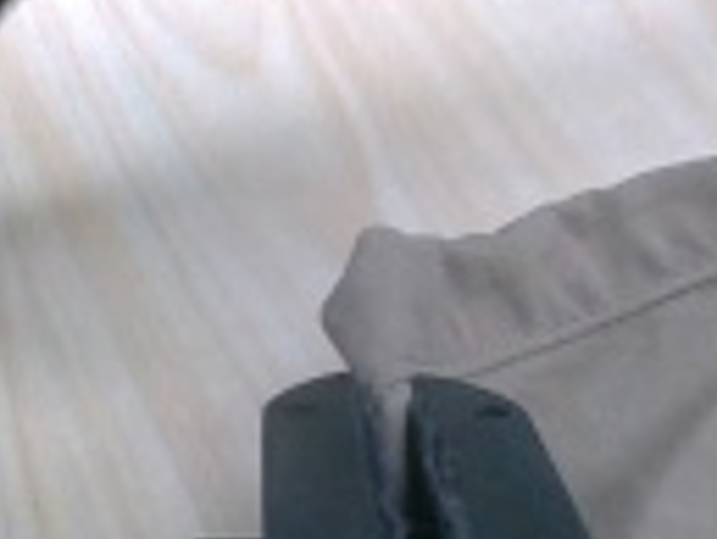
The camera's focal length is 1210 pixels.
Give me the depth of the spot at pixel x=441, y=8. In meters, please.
Roughly 0.230 meters.
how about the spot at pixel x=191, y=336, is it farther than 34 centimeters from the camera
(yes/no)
No.
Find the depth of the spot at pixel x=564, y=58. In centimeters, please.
Roughly 21.6 centimeters.
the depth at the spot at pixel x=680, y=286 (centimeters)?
Roughly 17.1 centimeters.
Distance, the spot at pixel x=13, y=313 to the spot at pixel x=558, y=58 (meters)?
Roughly 0.102 meters.
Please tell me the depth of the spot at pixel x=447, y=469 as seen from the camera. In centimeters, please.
Roughly 9.2 centimeters.
